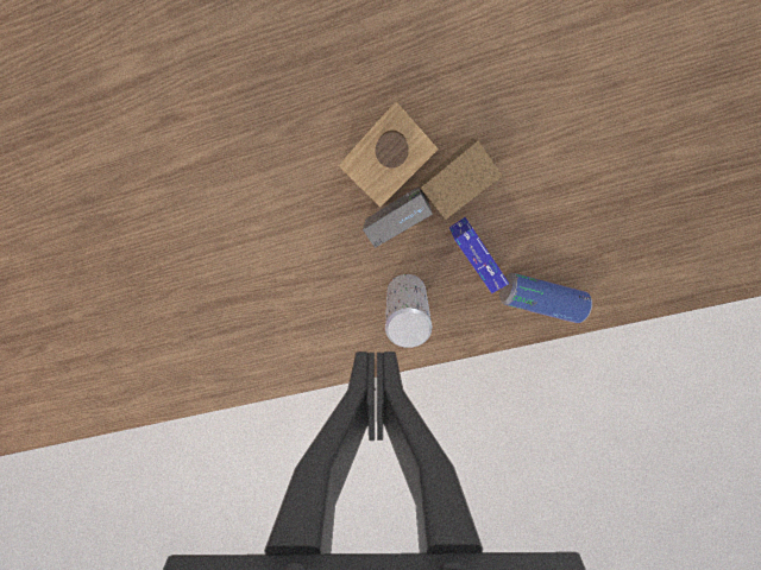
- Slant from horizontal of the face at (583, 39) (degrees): 0
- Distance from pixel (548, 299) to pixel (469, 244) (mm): 162
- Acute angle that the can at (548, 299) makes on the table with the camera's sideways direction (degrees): 15
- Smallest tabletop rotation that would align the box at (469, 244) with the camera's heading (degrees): 41
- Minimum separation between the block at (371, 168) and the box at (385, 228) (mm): 12
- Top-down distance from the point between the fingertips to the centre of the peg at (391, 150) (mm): 53
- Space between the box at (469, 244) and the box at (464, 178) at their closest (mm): 26
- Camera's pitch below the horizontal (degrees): 64
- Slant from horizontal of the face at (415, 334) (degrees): 0
